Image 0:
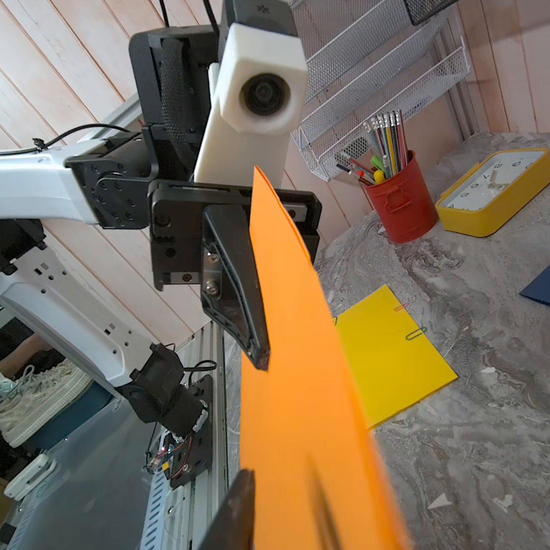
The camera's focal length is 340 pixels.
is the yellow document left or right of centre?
right
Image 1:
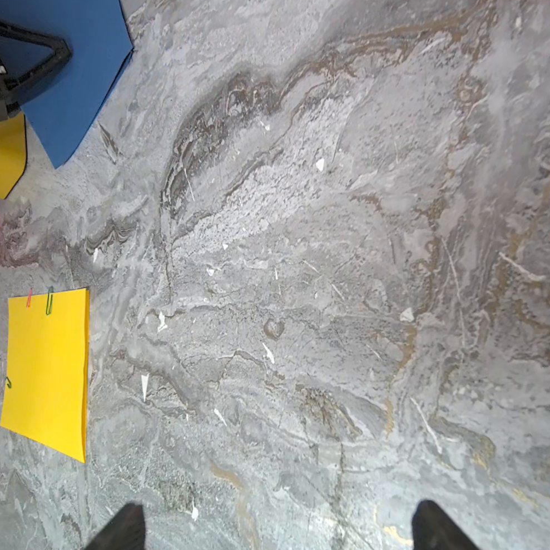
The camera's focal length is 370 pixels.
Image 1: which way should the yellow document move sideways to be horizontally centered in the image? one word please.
right
